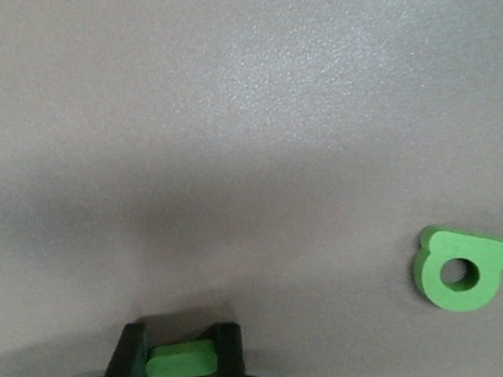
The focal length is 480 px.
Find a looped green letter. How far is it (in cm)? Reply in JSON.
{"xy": [488, 255], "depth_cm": 14.2}
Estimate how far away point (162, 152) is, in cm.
15.1
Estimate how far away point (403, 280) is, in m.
0.151
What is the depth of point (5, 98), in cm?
15.2
